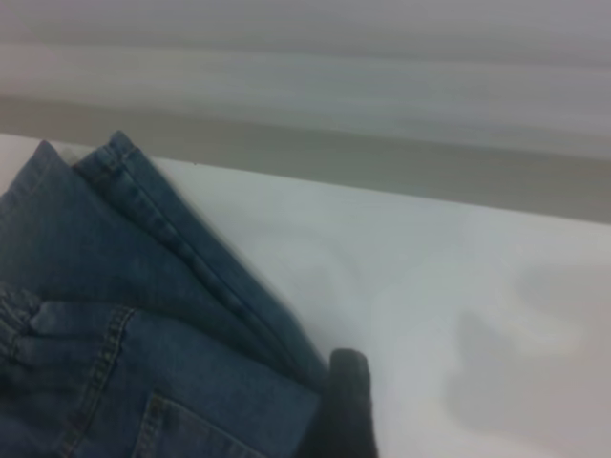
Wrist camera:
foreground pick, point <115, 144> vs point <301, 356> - Point <301, 356>.
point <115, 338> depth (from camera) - 44.1cm.
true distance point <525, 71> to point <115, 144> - 31.8cm.
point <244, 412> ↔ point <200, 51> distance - 28.5cm.
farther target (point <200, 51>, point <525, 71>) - Point <200, 51>.
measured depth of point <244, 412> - 41.3cm.
